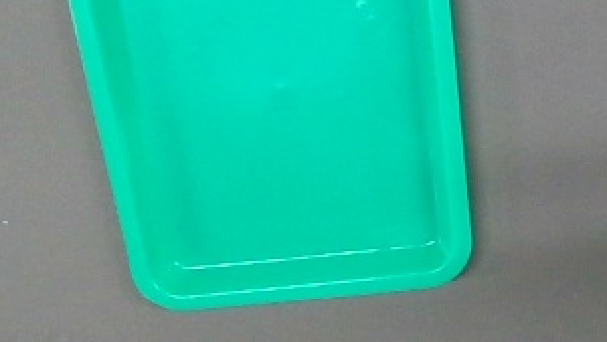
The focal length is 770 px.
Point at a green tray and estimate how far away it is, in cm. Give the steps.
Position in the image: (265, 60)
Opposite edges: (90, 91), (455, 50)
Size in pixels = sqrt((455 - 90)**2 + (91 - 50)**2) = 367 px
True size ~ 26.5 cm
Depth = focal length * true size / size in pixels = 770 * 26.5 / 367 = 55.6 cm
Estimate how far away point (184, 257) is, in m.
0.615
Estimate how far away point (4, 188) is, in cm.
60.4
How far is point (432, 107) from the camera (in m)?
0.557
